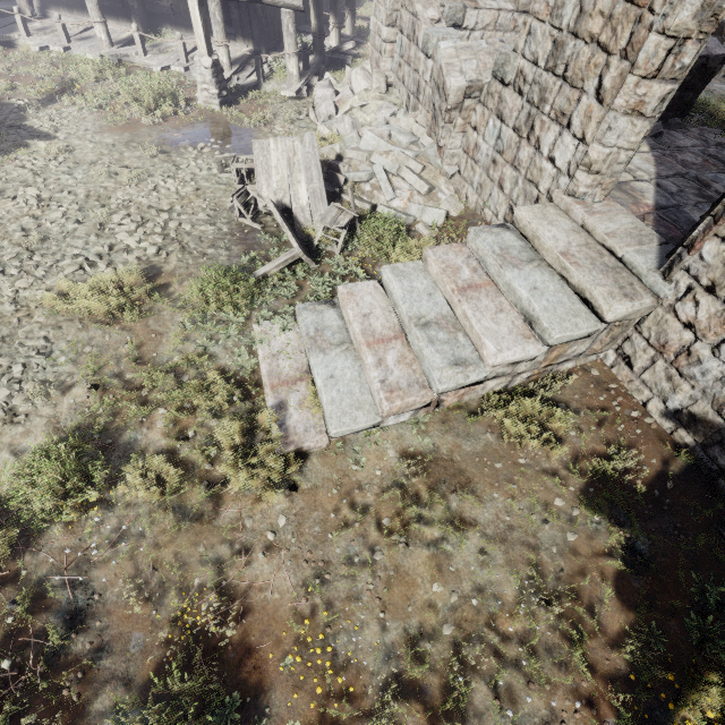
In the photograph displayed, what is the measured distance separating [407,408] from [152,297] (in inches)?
182

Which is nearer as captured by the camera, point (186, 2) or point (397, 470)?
point (397, 470)

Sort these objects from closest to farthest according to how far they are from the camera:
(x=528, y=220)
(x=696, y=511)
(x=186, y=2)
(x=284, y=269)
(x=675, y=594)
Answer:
(x=675, y=594), (x=696, y=511), (x=528, y=220), (x=284, y=269), (x=186, y=2)

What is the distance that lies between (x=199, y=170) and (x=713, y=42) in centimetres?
1104

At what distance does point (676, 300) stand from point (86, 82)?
1670cm

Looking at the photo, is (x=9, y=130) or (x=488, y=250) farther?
(x=9, y=130)

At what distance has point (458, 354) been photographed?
16.4 feet

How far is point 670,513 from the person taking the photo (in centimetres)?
437

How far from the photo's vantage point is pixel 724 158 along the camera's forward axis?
24.1 feet

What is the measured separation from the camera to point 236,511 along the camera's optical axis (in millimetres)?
4660

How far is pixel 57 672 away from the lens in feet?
12.0

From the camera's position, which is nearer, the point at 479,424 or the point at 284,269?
the point at 479,424

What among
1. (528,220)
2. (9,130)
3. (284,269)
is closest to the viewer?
(528,220)

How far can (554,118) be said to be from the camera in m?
5.71

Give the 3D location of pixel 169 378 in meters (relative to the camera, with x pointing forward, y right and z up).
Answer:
(5.36, -2.86, -0.24)

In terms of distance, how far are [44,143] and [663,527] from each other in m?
14.5

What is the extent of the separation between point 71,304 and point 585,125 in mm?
8311

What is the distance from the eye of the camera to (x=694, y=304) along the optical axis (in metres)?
4.34

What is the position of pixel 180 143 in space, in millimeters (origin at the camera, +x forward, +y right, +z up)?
(9656, -4843, 5839)

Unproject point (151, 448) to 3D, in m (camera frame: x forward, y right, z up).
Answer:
(4.79, -2.79, -1.13)

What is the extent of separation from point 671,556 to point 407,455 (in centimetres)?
315

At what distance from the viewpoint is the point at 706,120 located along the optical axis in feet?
28.0

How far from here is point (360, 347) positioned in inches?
209
